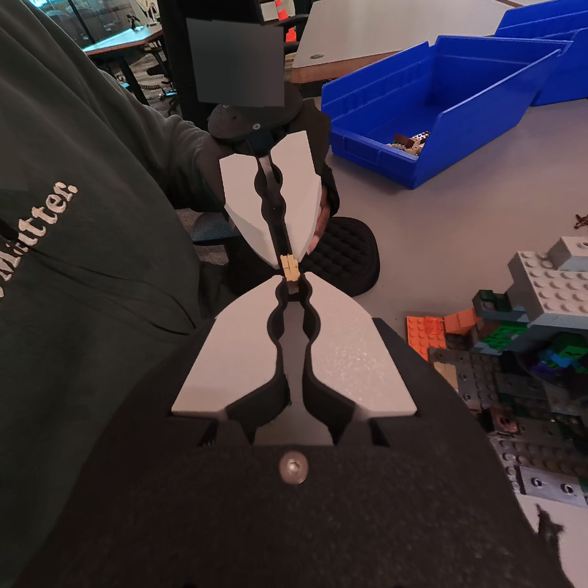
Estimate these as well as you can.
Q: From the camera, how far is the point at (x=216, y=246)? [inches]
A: 17.7 in
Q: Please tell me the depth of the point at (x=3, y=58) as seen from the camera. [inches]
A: 7.2 in
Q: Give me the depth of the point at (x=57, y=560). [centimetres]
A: 4.1 cm
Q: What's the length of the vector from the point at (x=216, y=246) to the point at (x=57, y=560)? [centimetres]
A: 44.3 cm
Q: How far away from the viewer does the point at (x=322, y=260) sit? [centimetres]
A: 28.8 cm
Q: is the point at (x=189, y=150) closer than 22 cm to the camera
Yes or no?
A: no
